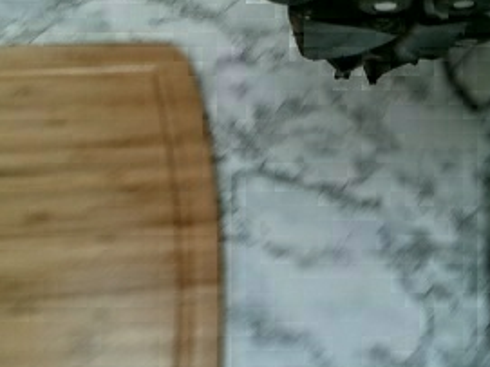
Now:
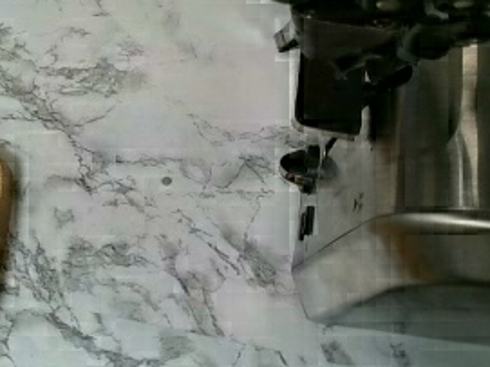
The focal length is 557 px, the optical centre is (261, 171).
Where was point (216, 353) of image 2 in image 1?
[402, 163]
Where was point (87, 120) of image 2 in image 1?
[226, 6]
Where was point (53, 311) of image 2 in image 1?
[261, 165]
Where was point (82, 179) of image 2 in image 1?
[242, 57]
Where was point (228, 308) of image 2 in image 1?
[399, 126]
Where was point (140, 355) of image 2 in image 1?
[342, 180]
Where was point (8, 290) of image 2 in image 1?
[219, 159]
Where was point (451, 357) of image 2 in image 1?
out of view
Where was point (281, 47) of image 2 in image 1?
out of view
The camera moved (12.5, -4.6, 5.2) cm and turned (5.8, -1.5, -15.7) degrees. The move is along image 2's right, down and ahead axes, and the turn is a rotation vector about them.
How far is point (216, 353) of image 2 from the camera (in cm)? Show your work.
In image 1: (402, 163)
Lens distortion: small
Without the rotation = (402, 163) rotated by (-5.8, 1.5, 15.7) degrees = (408, 260)
Parallax in x = 408 − 216 = 192 px
Pixels from centre = 408 − 261 = 147 px
Depth = (focal length × move right − pixels from centre × move ahead) / parallax = (557 × 12.5 − 147 × 5.2) / 192 = (6962.5 − 764.4) / 192 = 6198.1 / 192 = 32.3 cm
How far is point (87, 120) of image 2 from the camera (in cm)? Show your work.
In image 1: (226, 6)
Lens distortion: small
Without the rotation = (226, 6) rotated by (-5.8, 1.5, 15.7) degrees = (278, 64)
Parallax in x = 278 − 87 = 191 px
Pixels from centre = 278 − 261 = 17 px
Depth = (focal length × move right − pixels from centre × move ahead) / parallax = (557 × 12.5 − 17 × 5.2) / 191 = (6962.5 − 88.4) / 191 = 6874.1 / 191 = 36.0 cm
